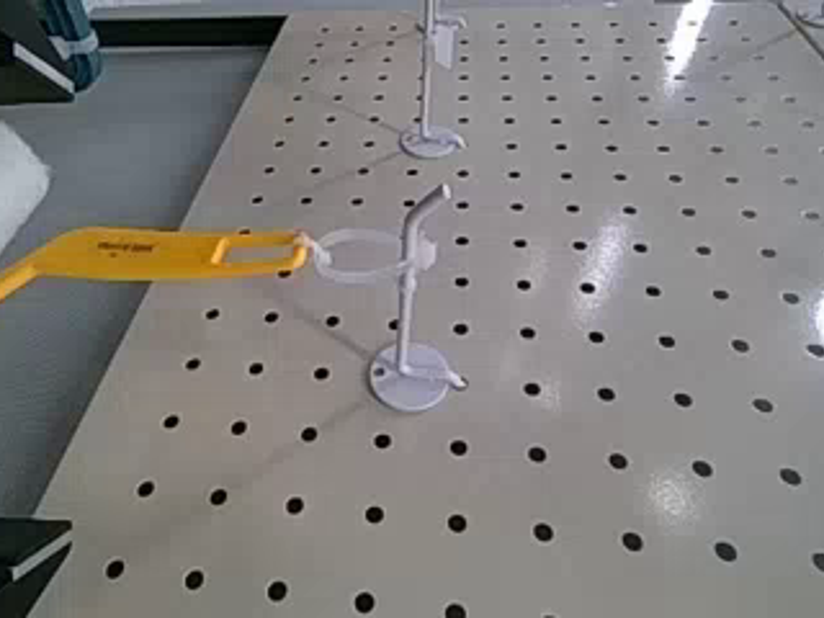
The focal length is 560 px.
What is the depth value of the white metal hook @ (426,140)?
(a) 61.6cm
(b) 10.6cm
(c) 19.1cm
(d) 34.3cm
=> d
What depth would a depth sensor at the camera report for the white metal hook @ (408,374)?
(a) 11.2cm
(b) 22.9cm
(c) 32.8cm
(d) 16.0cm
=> b
